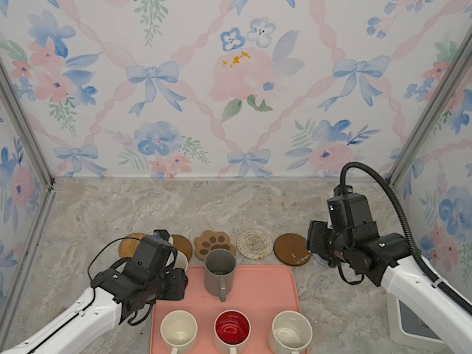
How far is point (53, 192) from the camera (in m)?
1.22
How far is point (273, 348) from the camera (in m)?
0.84
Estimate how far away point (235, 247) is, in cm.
105.4
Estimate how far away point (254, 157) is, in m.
1.20
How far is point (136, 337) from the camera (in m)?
0.89
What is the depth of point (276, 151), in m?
1.19
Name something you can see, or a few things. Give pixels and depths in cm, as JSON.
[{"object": "scratched round wooden coaster", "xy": [291, 248], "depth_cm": 105.0}, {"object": "cork paw print coaster", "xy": [205, 243], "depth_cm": 106.3}, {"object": "pink plastic tray", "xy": [261, 293], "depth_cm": 95.9}, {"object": "grey mug", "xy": [220, 264], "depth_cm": 90.9}, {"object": "red interior mug", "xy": [233, 328], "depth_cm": 88.3}, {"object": "white grey tissue box", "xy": [401, 320], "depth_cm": 85.9}]
